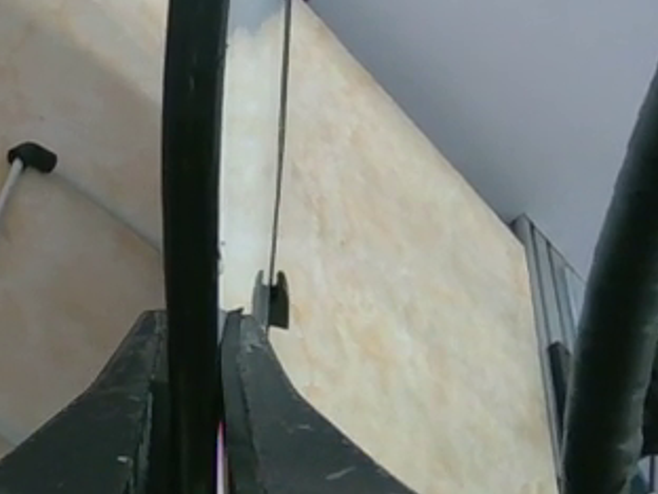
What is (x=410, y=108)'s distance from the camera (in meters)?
1.000

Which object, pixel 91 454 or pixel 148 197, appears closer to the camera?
pixel 91 454

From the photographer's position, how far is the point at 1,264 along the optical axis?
36.7 cm

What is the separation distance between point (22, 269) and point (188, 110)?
306mm

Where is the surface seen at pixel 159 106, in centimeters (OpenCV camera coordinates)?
(-10.4, -8.5, 54.3)

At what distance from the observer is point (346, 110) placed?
806 millimetres

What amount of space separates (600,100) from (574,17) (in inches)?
3.72

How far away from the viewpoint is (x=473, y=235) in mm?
883

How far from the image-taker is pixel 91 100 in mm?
489

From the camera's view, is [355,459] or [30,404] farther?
[30,404]

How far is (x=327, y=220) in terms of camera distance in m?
0.648

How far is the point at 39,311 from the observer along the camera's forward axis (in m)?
0.371

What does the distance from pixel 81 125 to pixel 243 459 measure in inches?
15.92

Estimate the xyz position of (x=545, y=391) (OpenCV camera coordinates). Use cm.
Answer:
(17.6, 12.0, 80.0)

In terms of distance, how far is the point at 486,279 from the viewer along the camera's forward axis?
2.758 feet

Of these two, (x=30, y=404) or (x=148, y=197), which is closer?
(x=30, y=404)

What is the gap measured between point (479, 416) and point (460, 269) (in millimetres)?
168

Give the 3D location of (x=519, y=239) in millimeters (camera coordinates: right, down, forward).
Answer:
(199, -9, 1020)

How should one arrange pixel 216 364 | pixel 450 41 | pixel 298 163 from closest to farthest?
pixel 216 364 → pixel 298 163 → pixel 450 41

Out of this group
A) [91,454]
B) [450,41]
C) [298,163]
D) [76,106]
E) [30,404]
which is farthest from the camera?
[450,41]

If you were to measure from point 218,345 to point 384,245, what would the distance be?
0.599 m

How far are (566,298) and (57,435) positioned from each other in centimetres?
95.0

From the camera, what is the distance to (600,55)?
0.955 m
